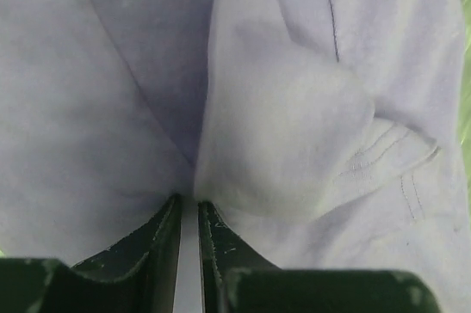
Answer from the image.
- Gripper pointing at the cloth at pixel (71, 118) with under 3 centimeters of offset from its axis?
= no
- how far do I still have to push forward to be even with the cloth at pixel (71, 118)
[cm] Number only.
= 1.1
